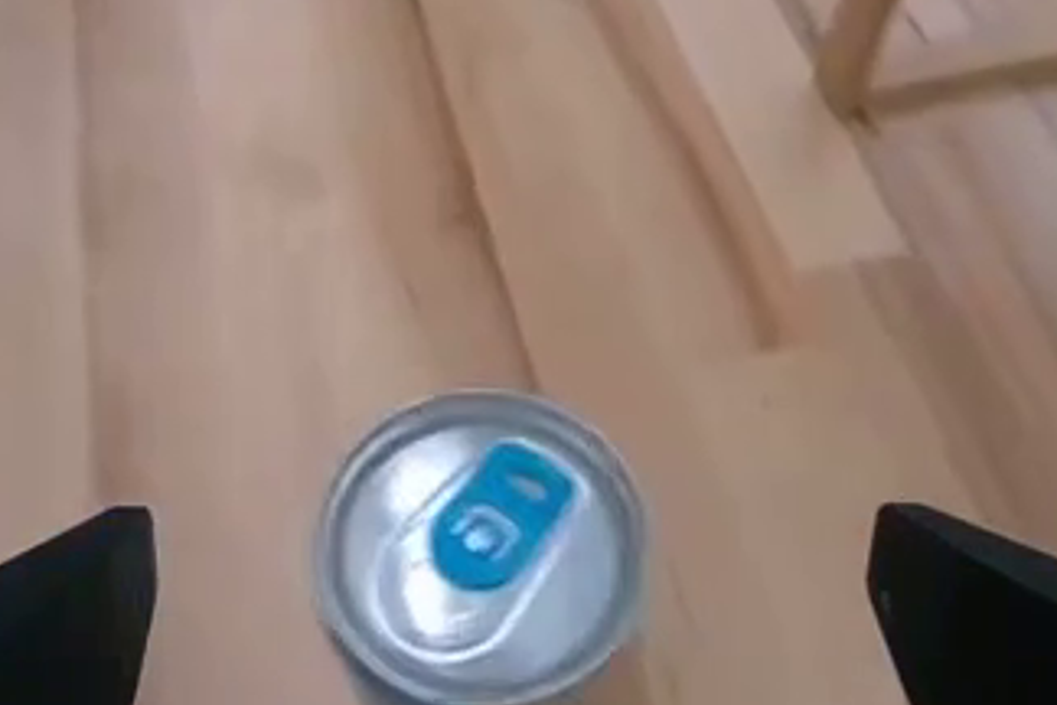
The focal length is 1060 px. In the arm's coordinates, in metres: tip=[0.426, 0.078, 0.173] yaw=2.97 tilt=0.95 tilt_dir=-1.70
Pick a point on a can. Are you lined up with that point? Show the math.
Can: at (481, 530)
Where the gripper would land if lowered straight down: (518, 683)
Error right in the image ≈ -0.005 m
Error up in the image ≈ 0.023 m
Image right, in the arm's axes = (cos(yaw), sin(yaw)) = (cos(2.97), sin(2.97)) = (-0.985, 0.171)
Image up, in the arm's axes = (-sin(yaw), cos(yaw)) = (-0.171, -0.985)
Move = error right · image right + error up · image up = -0.005 · (-0.985, 0.171) + 0.023 · (-0.171, -0.985) = (0.001, -0.024) m
Goal = tip + move = (0.426, 0.078) + (0.001, -0.024) = (0.427, 0.054) m
Length of the move = √(0.001² + (-0.024)²) = 0.024 m
Lined up (within 0.02 m)? 0.024 ≥ 0.02, so no
